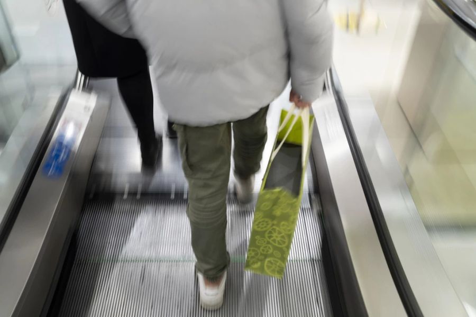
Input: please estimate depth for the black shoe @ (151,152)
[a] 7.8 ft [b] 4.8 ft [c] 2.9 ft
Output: a
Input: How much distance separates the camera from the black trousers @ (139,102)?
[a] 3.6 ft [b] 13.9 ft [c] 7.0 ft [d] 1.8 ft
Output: c
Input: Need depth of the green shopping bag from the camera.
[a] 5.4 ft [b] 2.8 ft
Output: a
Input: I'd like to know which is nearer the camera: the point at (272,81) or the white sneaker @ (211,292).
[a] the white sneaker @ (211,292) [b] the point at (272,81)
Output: b
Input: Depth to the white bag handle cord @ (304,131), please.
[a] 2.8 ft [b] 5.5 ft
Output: b
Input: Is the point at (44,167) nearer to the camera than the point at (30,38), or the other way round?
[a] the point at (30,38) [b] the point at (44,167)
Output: b
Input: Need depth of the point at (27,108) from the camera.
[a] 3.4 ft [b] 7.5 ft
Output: b
